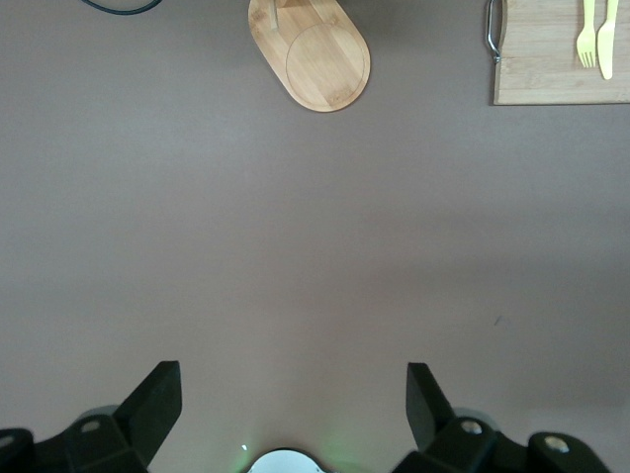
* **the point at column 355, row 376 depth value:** 27.1 in
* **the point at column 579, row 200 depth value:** 24.5 in
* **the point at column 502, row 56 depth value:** 22.5 in
